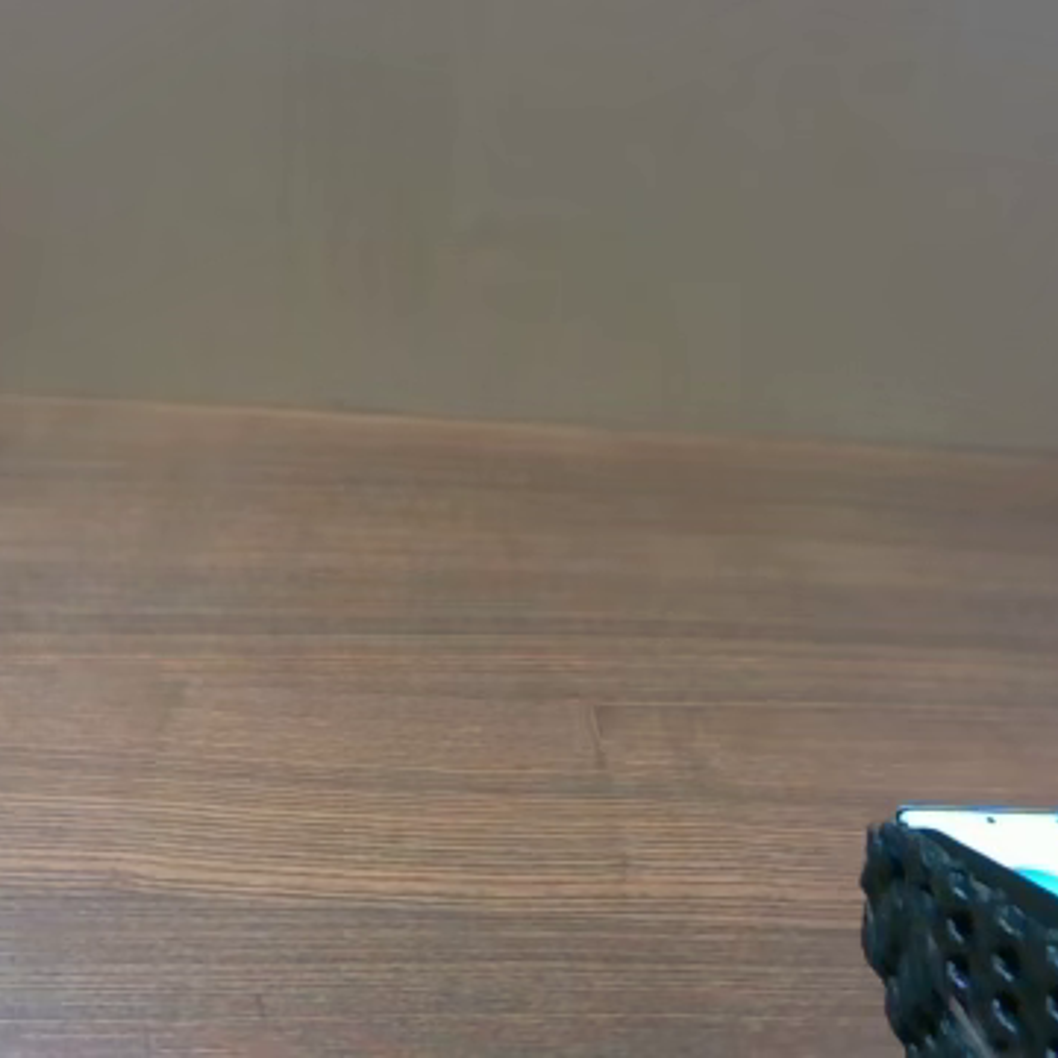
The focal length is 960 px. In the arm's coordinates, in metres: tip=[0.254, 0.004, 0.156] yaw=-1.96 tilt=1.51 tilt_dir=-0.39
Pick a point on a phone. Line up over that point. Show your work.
Phone: at (1047, 847)
Where the gripper would land: below the image
Gap right in the image ~ 0.216 m
Gap up in the image ~ 0.158 m
Image right, in the arm's axes = (cos(yaw), sin(yaw)) = (cos(-1.96), sin(-1.96)) = (-0.379, -0.925)
Image up, in the arm's axes = (-sin(yaw), cos(yaw)) = (0.925, -0.379)
Move = gap right * image right + gap up * image up = 0.216 * (-0.379, -0.925) + 0.158 * (0.925, -0.379) = (0.064, -0.260) m
Target = tip + move = (0.254, 0.004) + (0.064, -0.260) = (0.318, -0.256) m
Distance to move = sqrt(0.064**2 + (-0.260)**2) = 0.268 m
Lined up before the move (within 0.02 m)? 0.268 >= 0.02, so no
